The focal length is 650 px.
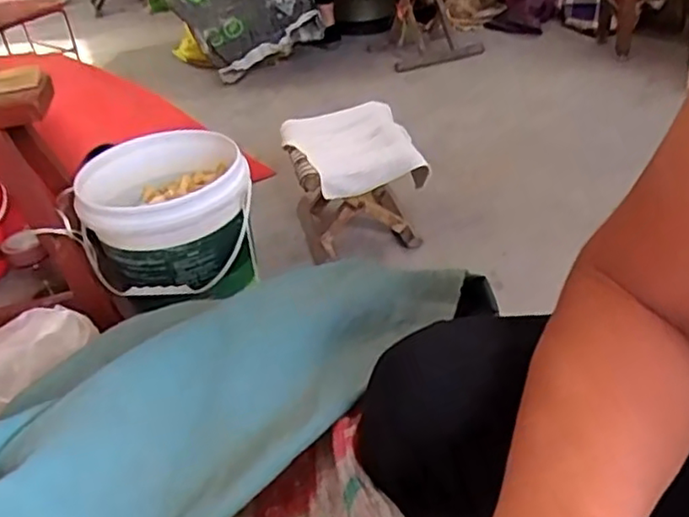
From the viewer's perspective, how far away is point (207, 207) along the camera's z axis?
962mm

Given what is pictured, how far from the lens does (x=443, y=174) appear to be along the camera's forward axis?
1.474 meters

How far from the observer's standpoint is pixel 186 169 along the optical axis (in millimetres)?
1171

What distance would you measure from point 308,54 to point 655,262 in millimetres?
1886

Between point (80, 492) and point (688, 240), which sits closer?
point (688, 240)

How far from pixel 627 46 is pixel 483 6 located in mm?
654

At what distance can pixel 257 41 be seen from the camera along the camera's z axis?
6.292 ft

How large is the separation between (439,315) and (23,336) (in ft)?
1.517

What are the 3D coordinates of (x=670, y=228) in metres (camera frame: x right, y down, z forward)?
(0.163, -0.015, 0.318)

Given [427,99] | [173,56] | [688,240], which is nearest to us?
[688,240]

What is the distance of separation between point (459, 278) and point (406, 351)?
173 millimetres

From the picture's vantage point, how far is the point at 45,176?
40.43 inches

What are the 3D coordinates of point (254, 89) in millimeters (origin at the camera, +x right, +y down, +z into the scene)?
(-269, -504, 1946)

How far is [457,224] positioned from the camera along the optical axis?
1.273 m

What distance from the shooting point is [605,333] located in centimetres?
31.8

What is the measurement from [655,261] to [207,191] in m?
0.734

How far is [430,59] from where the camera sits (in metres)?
2.015

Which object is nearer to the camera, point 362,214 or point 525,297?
point 525,297

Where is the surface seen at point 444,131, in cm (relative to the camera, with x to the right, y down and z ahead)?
(25.5, -32.1, 163.6)

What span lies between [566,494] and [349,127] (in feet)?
3.436

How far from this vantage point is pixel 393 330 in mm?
535

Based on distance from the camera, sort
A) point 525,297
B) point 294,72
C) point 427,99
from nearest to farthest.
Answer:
1. point 525,297
2. point 427,99
3. point 294,72

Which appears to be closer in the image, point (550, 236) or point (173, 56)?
point (550, 236)
